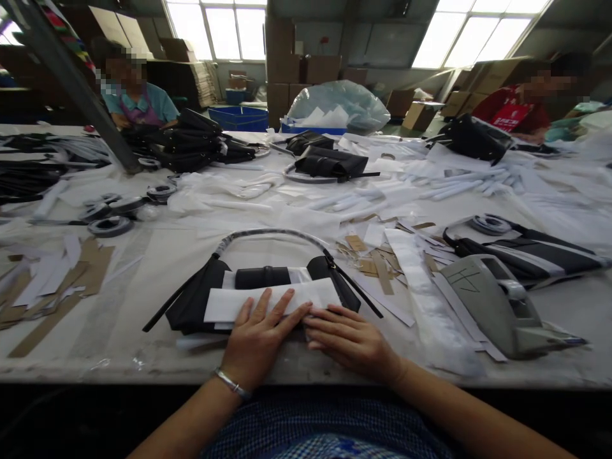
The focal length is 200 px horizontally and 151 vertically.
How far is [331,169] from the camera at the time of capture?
793 millimetres

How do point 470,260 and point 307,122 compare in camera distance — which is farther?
point 307,122

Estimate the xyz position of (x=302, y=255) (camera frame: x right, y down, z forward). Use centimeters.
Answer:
(-1.1, 8.9, 51.6)

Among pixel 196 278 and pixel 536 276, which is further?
pixel 536 276

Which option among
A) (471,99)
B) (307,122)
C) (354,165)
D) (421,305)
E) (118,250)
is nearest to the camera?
(421,305)

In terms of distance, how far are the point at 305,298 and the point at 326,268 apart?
93mm

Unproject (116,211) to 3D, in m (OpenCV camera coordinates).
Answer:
(-0.568, -0.069, 0.558)

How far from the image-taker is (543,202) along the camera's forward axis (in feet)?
2.680

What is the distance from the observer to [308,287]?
36.6 centimetres

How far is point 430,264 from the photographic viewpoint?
1.672ft

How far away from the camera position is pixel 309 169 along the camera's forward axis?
80.7cm

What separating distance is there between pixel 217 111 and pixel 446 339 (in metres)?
2.916

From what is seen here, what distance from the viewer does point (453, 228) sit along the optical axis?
2.169 ft

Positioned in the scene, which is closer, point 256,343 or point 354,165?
point 256,343

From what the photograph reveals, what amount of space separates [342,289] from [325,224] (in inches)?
10.51

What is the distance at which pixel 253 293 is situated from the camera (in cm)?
35.2

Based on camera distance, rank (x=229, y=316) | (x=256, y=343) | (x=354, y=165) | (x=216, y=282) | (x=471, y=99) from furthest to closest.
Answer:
(x=471, y=99)
(x=354, y=165)
(x=216, y=282)
(x=229, y=316)
(x=256, y=343)

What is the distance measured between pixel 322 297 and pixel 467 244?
1.429 ft

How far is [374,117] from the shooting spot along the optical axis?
204.6cm

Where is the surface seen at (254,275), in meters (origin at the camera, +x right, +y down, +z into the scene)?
(-0.107, 0.123, 0.397)

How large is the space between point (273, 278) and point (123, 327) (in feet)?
0.958

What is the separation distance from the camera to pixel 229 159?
893mm

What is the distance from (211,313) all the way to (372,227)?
19.90 inches
